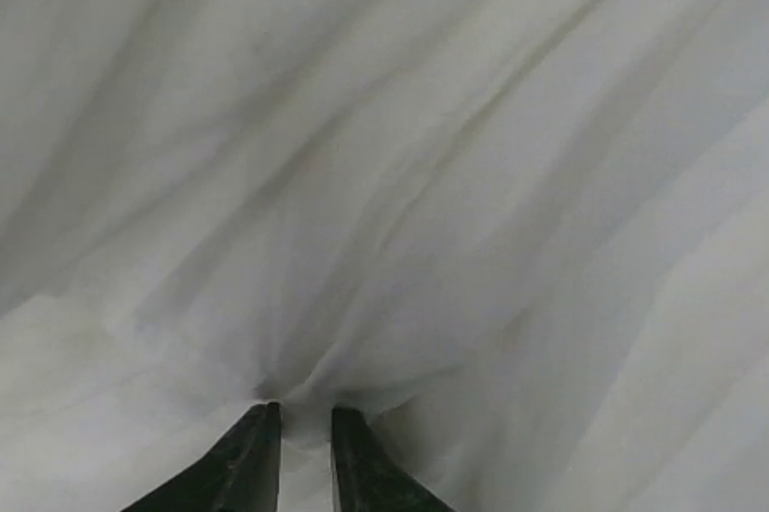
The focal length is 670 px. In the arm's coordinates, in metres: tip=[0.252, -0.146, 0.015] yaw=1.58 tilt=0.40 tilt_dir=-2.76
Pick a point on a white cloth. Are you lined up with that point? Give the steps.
White cloth: at (341, 182)
Spot straight below the gripper: (304, 418)
Error right in the image ≈ 0.008 m
Error up in the image ≈ 0.053 m
Image right, in the arm's axes = (cos(yaw), sin(yaw)) = (cos(1.58), sin(1.58)) = (-0.009, 1.000)
Image up, in the arm's axes = (-sin(yaw), cos(yaw)) = (-1.000, -0.009)
Move = error right * image right + error up * image up = 0.008 * (-0.009, 1.000) + 0.053 * (-1.000, -0.009) = (-0.053, 0.008) m
Target = tip + move = (0.252, -0.146) + (-0.053, 0.008) = (0.199, -0.138) m
Length of the move = sqrt((-0.053)^2 + 0.008^2) = 0.054 m
Lined up (within 0.02 m)? 0.054 >= 0.02, so no
